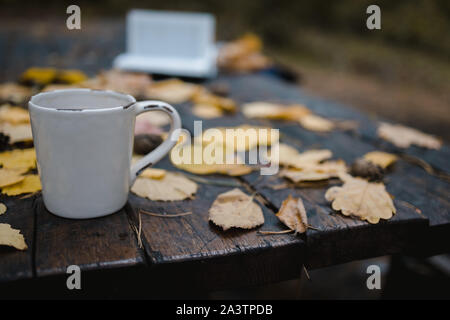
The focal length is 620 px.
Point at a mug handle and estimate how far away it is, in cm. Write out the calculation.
Location: (162, 146)
Opposite edges: (130, 186), (165, 103)
Apparent size = sqrt((165 - 130)**2 + (186 - 103)**2) = 90 px
Physical size ~ 7.4 cm
Depth = focal length * physical size / apparent size = 620 * 7.4 / 90 = 51.0 cm
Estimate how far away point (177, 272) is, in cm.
44.0
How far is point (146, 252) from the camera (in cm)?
44.2
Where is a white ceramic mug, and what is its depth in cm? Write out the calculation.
Location: (91, 149)
Opposite edges: (49, 209), (127, 95)
Apparent size = sqrt((127 - 49)**2 + (209 - 95)**2) = 138 px
Physical size ~ 10.3 cm
Depth = focal length * physical size / apparent size = 620 * 10.3 / 138 = 46.3 cm
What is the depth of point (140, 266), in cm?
43.0
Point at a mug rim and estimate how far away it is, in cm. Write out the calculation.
Location: (81, 109)
Opposite edges: (28, 102), (135, 99)
Apparent size = sqrt((135 - 28)**2 + (102 - 99)**2) = 107 px
Physical size ~ 8.2 cm
Depth = focal length * physical size / apparent size = 620 * 8.2 / 107 = 47.5 cm
